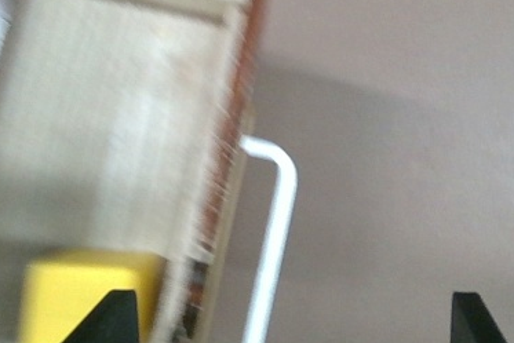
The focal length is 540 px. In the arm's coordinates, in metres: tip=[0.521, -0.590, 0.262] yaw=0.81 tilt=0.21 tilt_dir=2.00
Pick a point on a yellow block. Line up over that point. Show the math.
Yellow block: at (65, 284)
Where the gripper would land: (291, 230)
Offset right in the picture ≈ -0.103 m
Offset up in the picture ≈ -0.003 m
Picture right, in the arm's axes = (cos(yaw), sin(yaw)) = (cos(0.81), sin(0.81)) = (0.689, 0.724)
Picture up, in the arm's axes = (-sin(yaw), cos(yaw)) = (-0.724, 0.689)
Move = offset right × picture right + offset up × picture up = -0.103 × (0.689, 0.724) + (-0.003) × (-0.724, 0.689) = (-0.069, -0.077) m
Goal = tip + move = (0.521, -0.590) + (-0.069, -0.077) = (0.452, -0.667) m
Distance to move = √((-0.069)² + (-0.077)²) = 0.103 m
Lined up before the move (within 0.02 m)? 0.103 ≥ 0.02, so no
